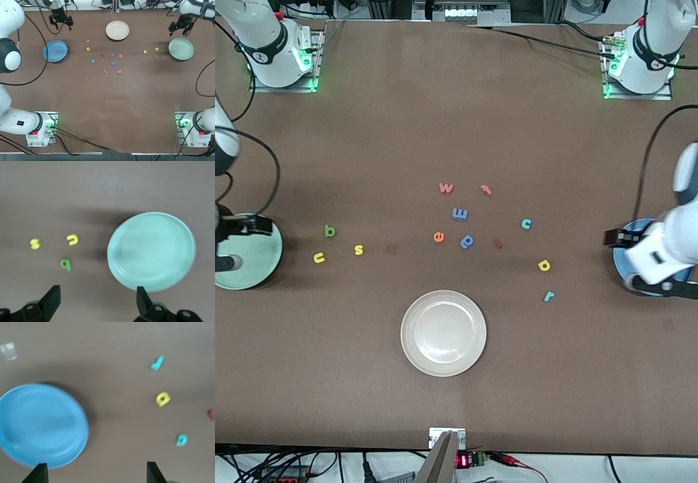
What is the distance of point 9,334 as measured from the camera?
314 mm

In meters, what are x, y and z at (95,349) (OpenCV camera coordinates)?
(-0.023, -0.103, 0.328)

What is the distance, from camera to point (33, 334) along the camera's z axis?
31.5 cm

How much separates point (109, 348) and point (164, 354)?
4.38 inches

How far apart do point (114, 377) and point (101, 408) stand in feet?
0.24

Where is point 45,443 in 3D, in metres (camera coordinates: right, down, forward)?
(-0.143, 0.094, 0.386)

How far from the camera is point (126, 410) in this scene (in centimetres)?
37.3

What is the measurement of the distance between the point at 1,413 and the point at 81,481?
0.25 m

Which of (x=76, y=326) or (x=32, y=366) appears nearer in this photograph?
(x=76, y=326)

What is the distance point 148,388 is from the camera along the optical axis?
358 mm

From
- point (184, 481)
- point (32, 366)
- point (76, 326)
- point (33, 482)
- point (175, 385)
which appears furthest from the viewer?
point (184, 481)

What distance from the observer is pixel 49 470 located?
1.366 ft

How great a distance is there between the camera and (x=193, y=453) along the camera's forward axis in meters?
0.42

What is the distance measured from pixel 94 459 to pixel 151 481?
0.30 m

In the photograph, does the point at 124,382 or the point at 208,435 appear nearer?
the point at 124,382

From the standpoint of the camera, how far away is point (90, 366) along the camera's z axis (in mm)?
339

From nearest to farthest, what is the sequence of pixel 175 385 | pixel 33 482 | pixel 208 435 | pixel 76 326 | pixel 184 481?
pixel 33 482 → pixel 76 326 → pixel 175 385 → pixel 208 435 → pixel 184 481

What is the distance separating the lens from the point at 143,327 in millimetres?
318

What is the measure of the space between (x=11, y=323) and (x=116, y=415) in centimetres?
27.1

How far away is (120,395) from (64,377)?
122mm

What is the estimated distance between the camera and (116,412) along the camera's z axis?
14.71 inches

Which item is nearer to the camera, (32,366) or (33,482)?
(33,482)

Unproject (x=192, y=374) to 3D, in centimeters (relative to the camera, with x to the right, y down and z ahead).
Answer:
(18.0, -6.0, 35.1)
